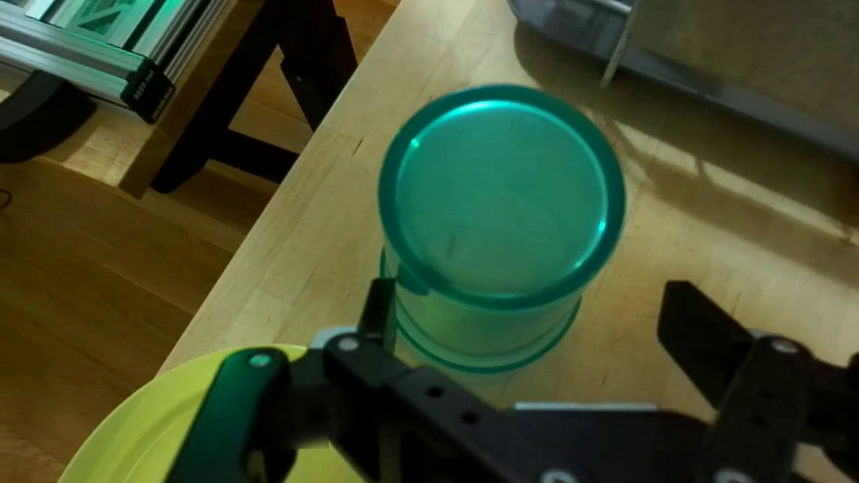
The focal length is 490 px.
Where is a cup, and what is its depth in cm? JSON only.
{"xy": [493, 276], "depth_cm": 15.4}
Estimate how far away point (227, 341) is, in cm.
25.4
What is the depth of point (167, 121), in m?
0.40
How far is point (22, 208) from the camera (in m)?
1.29
